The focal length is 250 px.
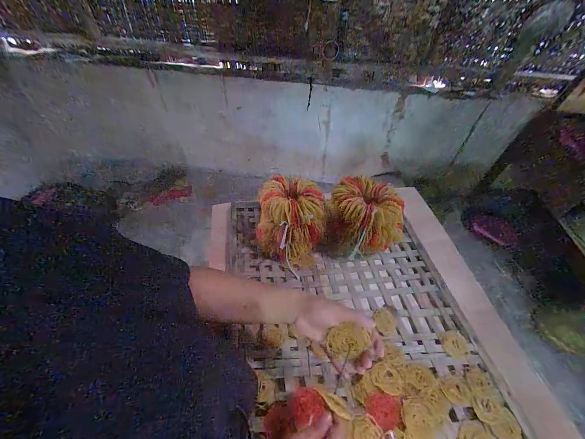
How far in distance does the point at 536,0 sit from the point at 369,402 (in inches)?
62.80

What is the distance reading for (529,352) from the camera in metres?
1.28

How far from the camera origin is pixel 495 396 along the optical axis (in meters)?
0.53

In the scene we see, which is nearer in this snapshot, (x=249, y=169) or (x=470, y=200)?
(x=470, y=200)

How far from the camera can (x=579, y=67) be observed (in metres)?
1.20

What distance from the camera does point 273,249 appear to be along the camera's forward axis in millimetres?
713

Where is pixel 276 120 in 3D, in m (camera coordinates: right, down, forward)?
(-0.100, -0.624, 1.586)

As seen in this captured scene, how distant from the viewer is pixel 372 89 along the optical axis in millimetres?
1365

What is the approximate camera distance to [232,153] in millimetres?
1876

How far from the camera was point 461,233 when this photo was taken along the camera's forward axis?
1643mm

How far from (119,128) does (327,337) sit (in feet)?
6.02

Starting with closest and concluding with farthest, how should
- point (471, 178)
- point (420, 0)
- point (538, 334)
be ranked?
1. point (420, 0)
2. point (538, 334)
3. point (471, 178)

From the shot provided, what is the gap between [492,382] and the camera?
549mm

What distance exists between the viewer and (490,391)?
21.14 inches

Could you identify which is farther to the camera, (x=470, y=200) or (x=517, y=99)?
(x=470, y=200)

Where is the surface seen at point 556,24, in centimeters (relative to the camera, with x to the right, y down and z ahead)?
(113.4, -83.9, 107.8)

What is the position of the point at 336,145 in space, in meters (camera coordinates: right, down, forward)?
(0.305, -0.509, 1.733)

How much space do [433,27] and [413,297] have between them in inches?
48.45

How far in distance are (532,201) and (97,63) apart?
2.51m

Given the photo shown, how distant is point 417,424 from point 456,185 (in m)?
1.66

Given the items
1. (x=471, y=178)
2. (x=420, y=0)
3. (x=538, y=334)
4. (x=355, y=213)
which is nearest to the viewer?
(x=355, y=213)

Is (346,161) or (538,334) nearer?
(538,334)

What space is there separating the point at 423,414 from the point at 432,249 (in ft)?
1.52
